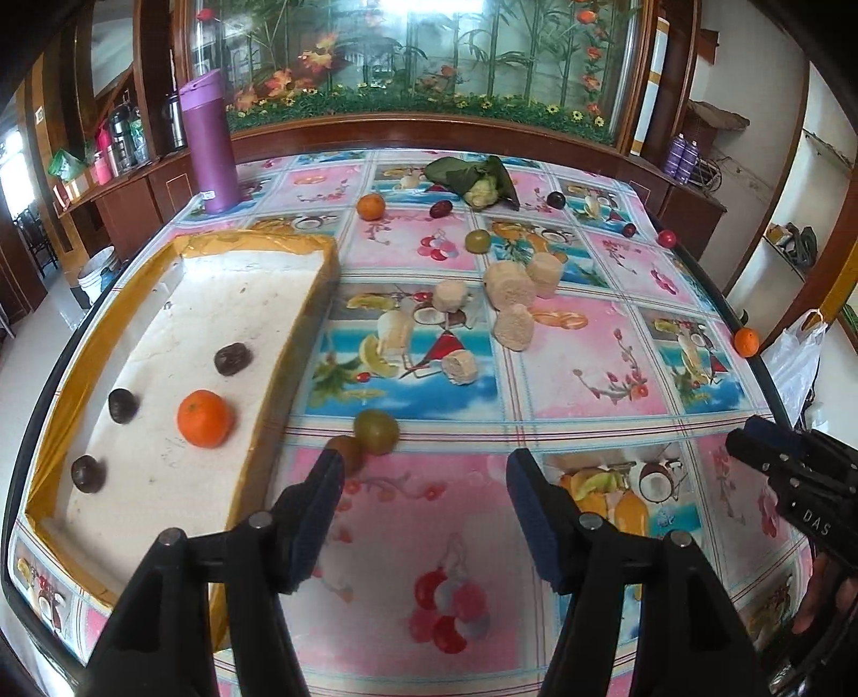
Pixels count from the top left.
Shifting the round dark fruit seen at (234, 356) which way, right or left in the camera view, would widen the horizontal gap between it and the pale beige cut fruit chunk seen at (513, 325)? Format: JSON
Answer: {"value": "left"}
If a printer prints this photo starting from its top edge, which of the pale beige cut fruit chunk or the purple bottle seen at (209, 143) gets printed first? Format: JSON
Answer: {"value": "the purple bottle"}
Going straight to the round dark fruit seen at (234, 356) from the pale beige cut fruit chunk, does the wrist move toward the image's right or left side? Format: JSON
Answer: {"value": "left"}
